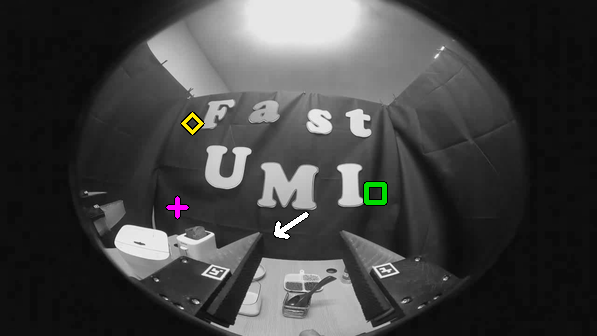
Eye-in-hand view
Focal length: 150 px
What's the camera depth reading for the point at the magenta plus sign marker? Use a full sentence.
In this image, the depth of the point at the magenta plus sign marker is roughly 30.7 in.
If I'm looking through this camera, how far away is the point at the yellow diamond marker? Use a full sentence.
The camera's distance to the point at the yellow diamond marker comes out to 37.6 in.
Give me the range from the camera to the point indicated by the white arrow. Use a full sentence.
The point indicated by the white arrow sits 31.5 in from the camera.
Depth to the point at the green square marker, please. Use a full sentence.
As far as I can tell, the point at the green square marker is 33.4 in from the camera.
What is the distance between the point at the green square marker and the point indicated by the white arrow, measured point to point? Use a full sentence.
Between the point at the green square marker and the point indicated by the white arrow, the distance is 26.2 in.
